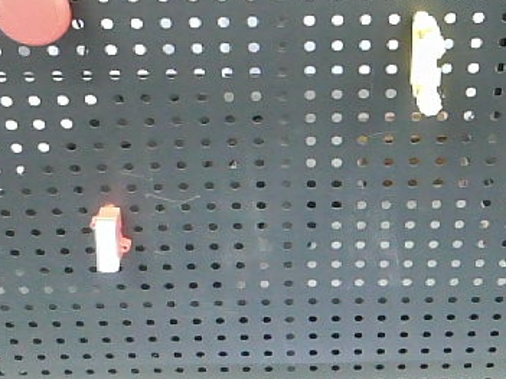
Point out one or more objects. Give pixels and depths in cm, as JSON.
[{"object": "red white connector block", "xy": [111, 242], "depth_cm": 43.7}, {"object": "yellow terminal block", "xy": [425, 74], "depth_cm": 36.7}]
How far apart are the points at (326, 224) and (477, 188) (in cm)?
9.8
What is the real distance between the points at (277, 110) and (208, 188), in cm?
6.9
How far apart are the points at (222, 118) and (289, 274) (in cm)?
12.5
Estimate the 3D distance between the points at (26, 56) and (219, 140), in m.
0.119
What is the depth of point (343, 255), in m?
0.467
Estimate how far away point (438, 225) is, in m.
0.455
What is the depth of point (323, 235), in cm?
45.9
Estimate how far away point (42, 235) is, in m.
0.455
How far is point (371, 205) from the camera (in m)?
0.449
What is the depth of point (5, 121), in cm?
41.6
